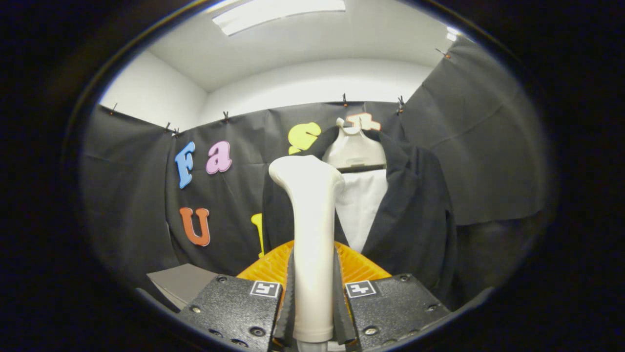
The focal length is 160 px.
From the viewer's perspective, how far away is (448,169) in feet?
1.592

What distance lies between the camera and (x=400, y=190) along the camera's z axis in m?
0.262

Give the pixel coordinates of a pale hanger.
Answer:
[354,148]

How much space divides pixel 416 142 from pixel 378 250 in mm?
778

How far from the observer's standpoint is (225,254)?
2.369ft

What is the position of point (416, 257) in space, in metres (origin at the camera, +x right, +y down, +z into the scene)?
(0.202, 0.185, 0.230)

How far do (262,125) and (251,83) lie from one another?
3.476 feet

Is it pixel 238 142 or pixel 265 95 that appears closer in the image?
pixel 238 142

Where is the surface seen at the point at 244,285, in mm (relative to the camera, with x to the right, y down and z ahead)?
(-38, 64, 56)

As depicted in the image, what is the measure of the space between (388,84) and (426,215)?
57.97 inches

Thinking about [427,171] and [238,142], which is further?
[238,142]

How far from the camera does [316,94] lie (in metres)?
1.157

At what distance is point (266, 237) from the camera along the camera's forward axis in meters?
0.326

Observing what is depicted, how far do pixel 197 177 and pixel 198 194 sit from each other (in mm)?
131

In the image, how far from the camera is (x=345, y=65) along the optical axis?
1.233m

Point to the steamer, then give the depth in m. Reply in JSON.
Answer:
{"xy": [313, 234], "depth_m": 0.113}

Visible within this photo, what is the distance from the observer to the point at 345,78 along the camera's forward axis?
118.8 cm

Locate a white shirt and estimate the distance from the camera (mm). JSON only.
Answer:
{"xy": [362, 205], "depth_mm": 288}

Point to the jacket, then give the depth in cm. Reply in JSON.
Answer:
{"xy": [414, 210], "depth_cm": 26.1}

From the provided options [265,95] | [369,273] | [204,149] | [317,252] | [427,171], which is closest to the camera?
[369,273]

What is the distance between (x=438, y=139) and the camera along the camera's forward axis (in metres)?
0.539
